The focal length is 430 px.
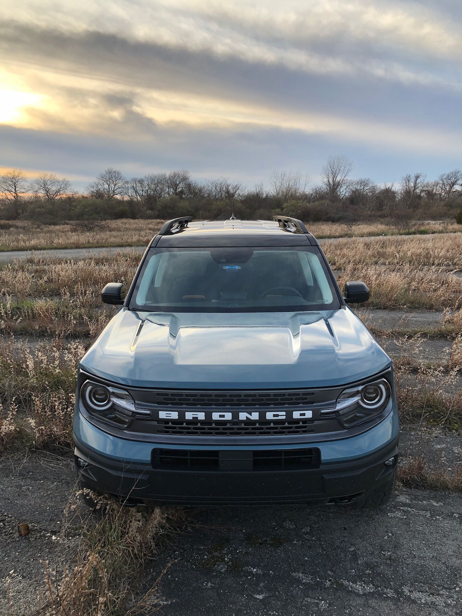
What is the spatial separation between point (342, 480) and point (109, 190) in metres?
71.6

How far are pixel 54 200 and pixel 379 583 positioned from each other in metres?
65.5

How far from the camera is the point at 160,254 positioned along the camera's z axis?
12.5 feet

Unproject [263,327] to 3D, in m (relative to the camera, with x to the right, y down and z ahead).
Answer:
(0.21, 0.13, 2.80)

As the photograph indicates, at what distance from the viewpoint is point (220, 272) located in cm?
366

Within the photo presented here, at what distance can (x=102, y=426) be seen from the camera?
2.25 m

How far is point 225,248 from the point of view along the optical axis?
382cm

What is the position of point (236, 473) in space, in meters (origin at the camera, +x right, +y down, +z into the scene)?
(0.03, 0.79, 2.06)

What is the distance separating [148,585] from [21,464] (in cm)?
173

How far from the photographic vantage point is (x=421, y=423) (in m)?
3.98

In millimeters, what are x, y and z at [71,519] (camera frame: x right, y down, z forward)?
(-985, 1302, 2678)

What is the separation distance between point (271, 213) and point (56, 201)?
30.1 meters

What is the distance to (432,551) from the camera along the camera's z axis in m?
2.47

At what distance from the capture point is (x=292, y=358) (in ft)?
7.66

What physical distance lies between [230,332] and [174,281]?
3.61ft

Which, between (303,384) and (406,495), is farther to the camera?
(406,495)

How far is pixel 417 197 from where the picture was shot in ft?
219

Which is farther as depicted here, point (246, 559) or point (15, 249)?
point (15, 249)

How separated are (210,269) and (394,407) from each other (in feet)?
6.25

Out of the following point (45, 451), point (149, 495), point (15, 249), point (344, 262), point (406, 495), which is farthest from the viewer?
point (15, 249)

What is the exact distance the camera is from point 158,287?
358 cm

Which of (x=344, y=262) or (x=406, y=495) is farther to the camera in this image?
(x=344, y=262)

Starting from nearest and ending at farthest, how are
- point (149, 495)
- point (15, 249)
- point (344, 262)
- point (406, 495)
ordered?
1. point (149, 495)
2. point (406, 495)
3. point (344, 262)
4. point (15, 249)
